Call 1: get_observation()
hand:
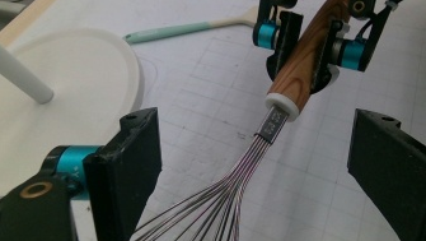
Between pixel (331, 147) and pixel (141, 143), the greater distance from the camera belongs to pixel (331, 147).
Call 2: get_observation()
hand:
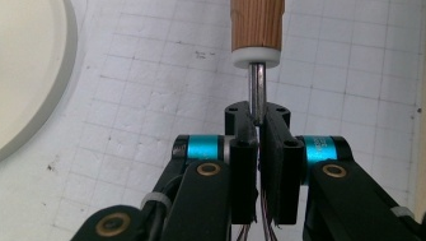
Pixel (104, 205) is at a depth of 20.6 cm.
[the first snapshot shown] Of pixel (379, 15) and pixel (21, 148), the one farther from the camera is pixel (21, 148).
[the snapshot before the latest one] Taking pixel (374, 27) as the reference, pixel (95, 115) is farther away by 14.6 cm.
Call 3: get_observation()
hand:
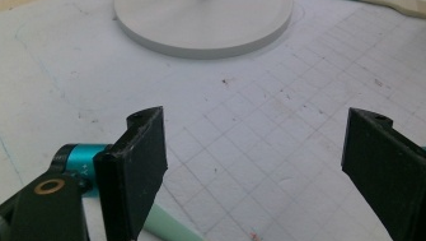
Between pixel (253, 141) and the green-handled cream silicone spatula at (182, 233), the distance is 8.4 cm.
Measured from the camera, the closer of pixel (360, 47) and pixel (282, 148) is pixel (282, 148).
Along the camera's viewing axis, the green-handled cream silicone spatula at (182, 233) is 17.0 cm out.
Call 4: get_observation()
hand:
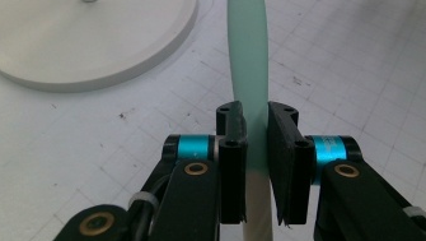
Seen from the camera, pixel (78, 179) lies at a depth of 19.7 cm.
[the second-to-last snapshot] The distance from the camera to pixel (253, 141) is 21.3 cm.
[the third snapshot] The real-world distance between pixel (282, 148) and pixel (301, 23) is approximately 17.1 cm.
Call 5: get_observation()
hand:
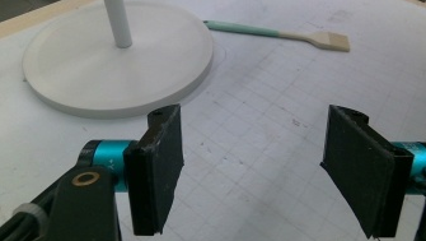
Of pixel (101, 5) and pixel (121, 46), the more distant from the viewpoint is pixel (101, 5).
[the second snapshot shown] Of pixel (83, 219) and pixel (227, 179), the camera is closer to pixel (227, 179).
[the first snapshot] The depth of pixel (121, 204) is 7.5 cm.
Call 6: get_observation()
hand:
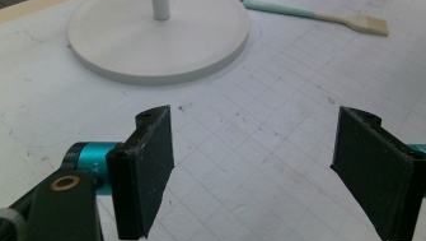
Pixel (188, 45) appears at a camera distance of 29.5 cm.
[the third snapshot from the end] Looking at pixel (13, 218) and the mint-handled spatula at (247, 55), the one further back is pixel (13, 218).
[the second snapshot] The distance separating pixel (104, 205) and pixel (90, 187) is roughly 1.8 cm.
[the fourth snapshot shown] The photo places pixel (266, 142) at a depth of 9.2 cm.
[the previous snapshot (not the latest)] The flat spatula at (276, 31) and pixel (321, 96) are 12.0 cm apart.
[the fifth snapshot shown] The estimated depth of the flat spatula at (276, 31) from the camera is 36.3 cm.
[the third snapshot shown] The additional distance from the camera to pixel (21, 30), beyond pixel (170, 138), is 8.2 cm.
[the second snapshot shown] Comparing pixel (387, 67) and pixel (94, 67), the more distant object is pixel (94, 67).
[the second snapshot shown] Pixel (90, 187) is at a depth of 21.1 cm.
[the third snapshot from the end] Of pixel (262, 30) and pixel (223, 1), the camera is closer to pixel (262, 30).
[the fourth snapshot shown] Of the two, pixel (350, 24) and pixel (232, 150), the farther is pixel (350, 24).
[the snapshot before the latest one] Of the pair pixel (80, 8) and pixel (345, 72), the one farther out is pixel (80, 8).
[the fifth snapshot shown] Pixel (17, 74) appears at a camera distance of 30.1 cm.
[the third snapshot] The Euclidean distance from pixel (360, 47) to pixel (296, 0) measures 10.5 cm.
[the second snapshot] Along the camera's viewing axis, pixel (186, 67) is 21.8 cm out.
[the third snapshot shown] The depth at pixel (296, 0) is 33.6 cm.
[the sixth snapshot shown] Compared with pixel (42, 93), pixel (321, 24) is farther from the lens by 8.5 cm.
